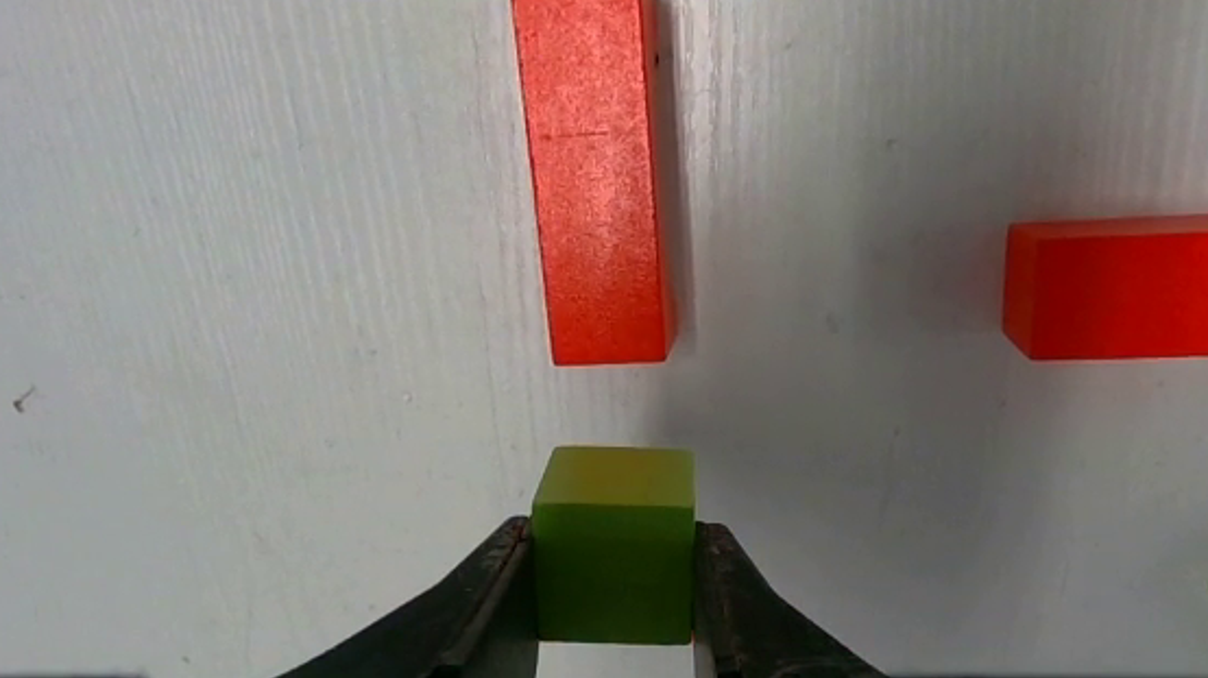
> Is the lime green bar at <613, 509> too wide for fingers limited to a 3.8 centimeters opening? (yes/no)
no
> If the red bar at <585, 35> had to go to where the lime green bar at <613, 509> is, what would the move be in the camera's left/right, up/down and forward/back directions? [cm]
right: 0.7 centimeters, then down: 8.8 centimeters, then back: 3.3 centimeters
